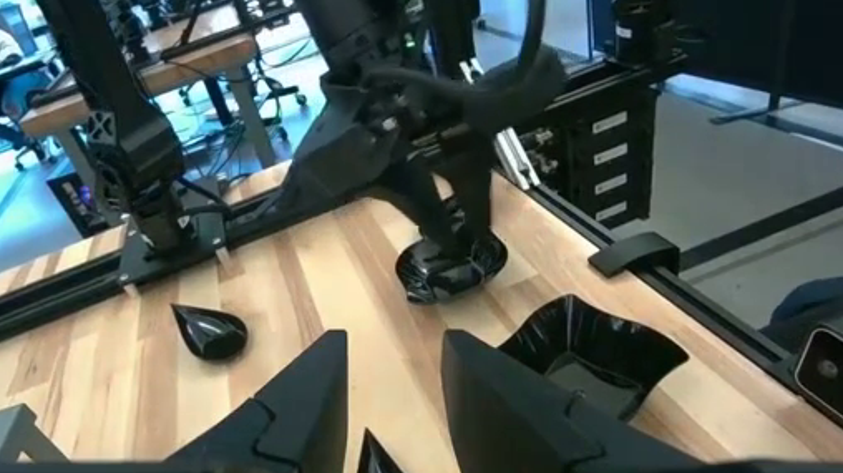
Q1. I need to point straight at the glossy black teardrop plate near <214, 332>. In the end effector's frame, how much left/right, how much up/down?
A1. left 127 millimeters; down 158 millimeters

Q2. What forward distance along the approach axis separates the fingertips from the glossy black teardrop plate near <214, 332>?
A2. 318 millimeters

